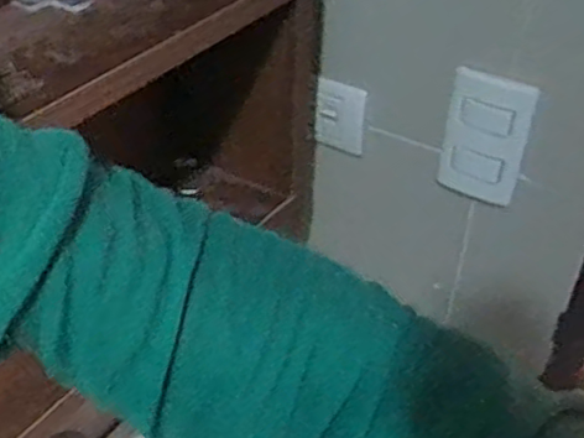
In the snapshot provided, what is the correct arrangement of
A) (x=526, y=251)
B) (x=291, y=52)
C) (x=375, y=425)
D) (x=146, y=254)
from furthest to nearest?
(x=526, y=251), (x=291, y=52), (x=375, y=425), (x=146, y=254)

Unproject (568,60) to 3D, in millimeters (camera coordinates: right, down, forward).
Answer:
(201, -116, 559)

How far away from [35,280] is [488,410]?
173 mm

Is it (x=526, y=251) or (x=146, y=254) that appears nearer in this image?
(x=146, y=254)

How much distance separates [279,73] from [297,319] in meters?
0.369

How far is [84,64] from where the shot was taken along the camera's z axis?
429 millimetres

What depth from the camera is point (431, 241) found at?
0.725 meters

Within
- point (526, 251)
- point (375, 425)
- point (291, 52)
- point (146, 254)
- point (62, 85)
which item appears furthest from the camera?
point (526, 251)

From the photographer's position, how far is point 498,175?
617 millimetres

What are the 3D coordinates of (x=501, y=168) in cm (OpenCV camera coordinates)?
(16.7, -4.0, 61.2)

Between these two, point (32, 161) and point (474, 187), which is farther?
point (474, 187)

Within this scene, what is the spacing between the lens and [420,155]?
0.661 meters

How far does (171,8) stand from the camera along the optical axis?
0.481 m

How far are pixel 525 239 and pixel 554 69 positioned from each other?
148 mm

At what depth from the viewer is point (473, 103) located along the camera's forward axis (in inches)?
23.61

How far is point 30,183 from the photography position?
0.219 meters

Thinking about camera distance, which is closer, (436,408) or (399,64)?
(436,408)

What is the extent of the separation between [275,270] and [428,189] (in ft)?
1.380

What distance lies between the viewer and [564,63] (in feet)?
1.864

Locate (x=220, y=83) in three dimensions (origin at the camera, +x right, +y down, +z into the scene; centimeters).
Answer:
(-6.2, -11.8, 65.7)

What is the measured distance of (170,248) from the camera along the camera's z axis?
25.7 centimetres

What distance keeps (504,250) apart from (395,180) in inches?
4.51
